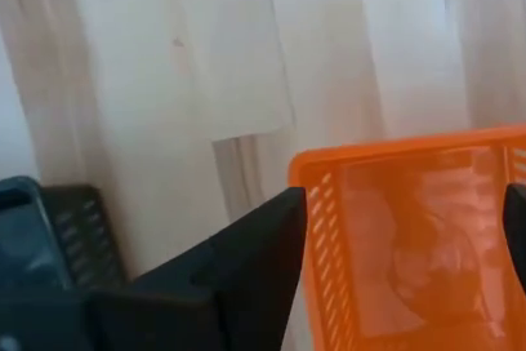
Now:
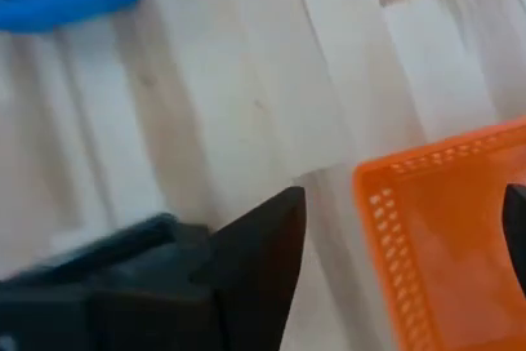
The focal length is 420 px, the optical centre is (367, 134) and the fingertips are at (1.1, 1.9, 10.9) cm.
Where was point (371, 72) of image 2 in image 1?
[329, 29]
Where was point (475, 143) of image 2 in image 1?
[441, 145]
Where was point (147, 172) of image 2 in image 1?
[15, 103]
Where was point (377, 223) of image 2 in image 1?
[312, 223]
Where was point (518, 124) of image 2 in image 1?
[499, 133]
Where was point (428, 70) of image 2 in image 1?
[398, 39]
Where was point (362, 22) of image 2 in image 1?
out of view
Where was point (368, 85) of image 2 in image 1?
[322, 44]
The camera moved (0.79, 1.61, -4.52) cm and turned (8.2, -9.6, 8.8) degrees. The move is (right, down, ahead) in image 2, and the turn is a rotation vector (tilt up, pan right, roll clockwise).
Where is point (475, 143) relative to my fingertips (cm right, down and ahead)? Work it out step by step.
In image 1: (441, 145)
Lens distortion: small
Corrected for the turn = (441, 145) rotated by (-8.2, 9.6, -8.8) degrees = (523, 190)
Disparity in x = 523 - 475 = 48 px
Pixels from centre = 523 - 367 = 156 px
Depth = (focal length * move right - pixels from centre * move ahead) / disparity = (420 * 0.79 - 156 * (-4.52)) / 48 = (331.8 - (-705.12)) / 48 = 1036.92 / 48 = 21.6 cm
Right of the camera = (x - centre x) * depth / focal length = (475 - 367) * 21.6 / 420 = 5.6 cm
Down from the camera = (y - centre y) * depth / focal length = (143 - 134) * 21.6 / 420 = 0.5 cm
Offset = (right, down, depth) - fingertips = (5.6, 0.5, 21.6) - (1.1, 1.9, 10.9) = (4.5, -1.4, 10.7) cm
Would closing now pinch that exact spot? no
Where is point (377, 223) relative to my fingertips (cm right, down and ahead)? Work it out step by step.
In image 1: (312, 223)
Lens distortion: small
Corrected for the turn = (312, 223) rotated by (-8.2, 9.6, -8.8) degrees = (401, 290)
Disparity in y = 290 - 223 = 67 px
Pixels from centre = 290 - 134 = 156 px
Depth = (focal length * move down - pixels from centre * move ahead) / disparity = (420 * 1.61 - 156 * (-4.52)) / 67 = (676.2 - (-705.12)) / 67 = 1381.32 / 67 = 20.6 cm
Right of the camera = (x - centre x) * depth / focal length = (377 - 367) * 20.6 / 420 = 0.5 cm
Down from the camera = (y - centre y) * depth / focal length = (223 - 134) * 20.6 / 420 = 4.4 cm
Offset = (right, down, depth) - fingertips = (0.5, 4.4, 20.6) - (1.1, 1.9, 10.9) = (-0.6, 2.5, 9.7) cm
Would closing now pinch that exact spot? no
